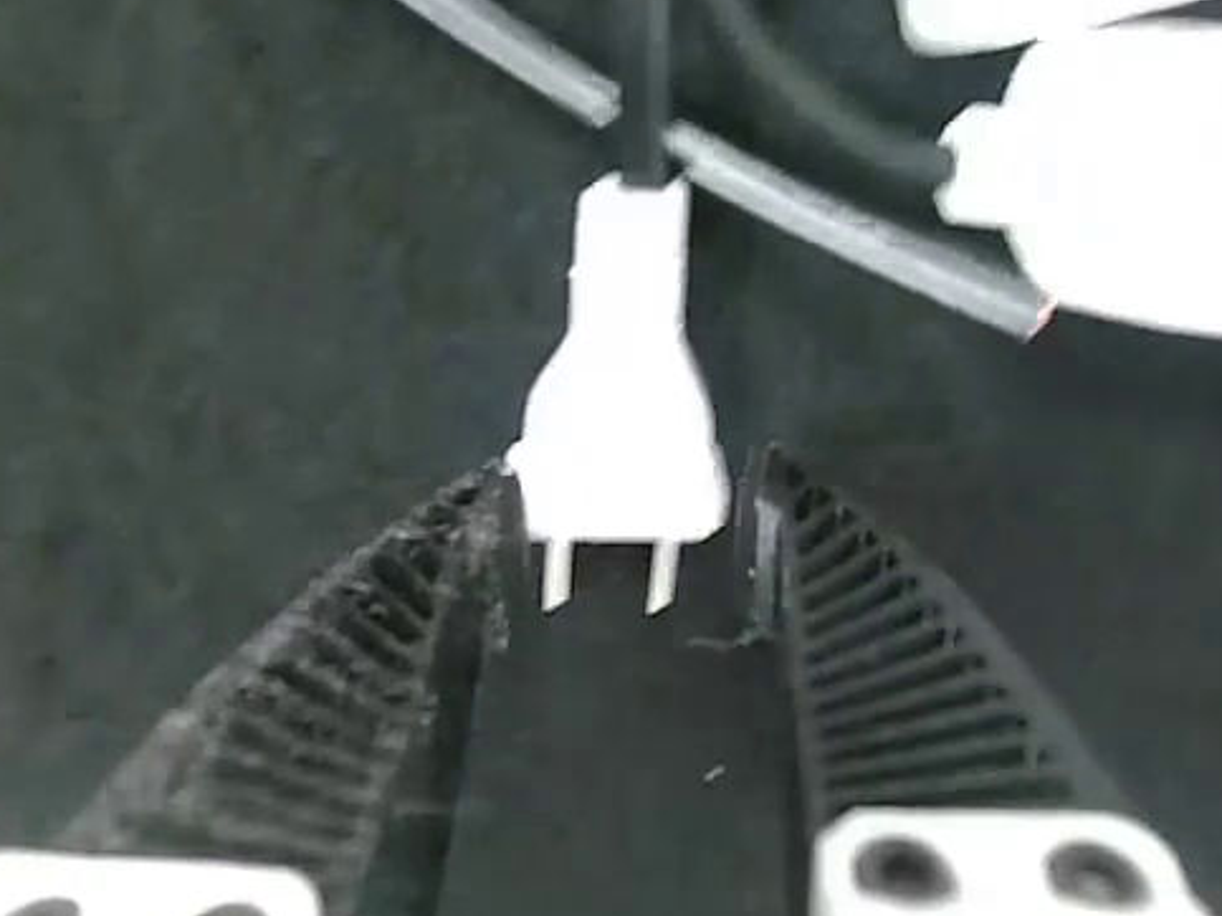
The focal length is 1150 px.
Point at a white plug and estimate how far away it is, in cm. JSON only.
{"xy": [613, 459], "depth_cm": 12.2}
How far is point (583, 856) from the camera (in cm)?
15.4
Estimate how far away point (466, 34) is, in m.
0.128
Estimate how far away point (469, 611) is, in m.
0.111
